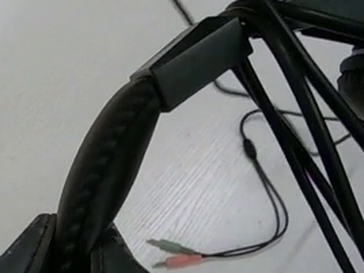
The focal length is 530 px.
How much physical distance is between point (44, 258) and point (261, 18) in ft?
0.237

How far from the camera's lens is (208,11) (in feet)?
2.117

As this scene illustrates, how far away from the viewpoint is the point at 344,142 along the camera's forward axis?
0.567m

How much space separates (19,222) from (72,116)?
132 millimetres

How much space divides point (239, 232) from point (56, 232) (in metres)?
0.421

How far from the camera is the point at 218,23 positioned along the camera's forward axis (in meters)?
0.124

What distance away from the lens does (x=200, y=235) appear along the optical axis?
0.521m

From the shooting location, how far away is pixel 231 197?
0.540 m

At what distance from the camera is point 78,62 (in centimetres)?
61.3

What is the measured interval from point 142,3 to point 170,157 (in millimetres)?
208

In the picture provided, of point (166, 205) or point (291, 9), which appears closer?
point (291, 9)

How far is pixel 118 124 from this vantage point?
118mm

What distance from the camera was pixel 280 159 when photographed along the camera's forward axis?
559 millimetres

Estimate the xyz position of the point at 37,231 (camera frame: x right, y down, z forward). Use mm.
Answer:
(-35, 23, 123)

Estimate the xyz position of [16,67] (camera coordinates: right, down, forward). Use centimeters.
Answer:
(-19.4, -8.2, 61.1)

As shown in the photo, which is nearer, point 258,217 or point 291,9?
point 291,9
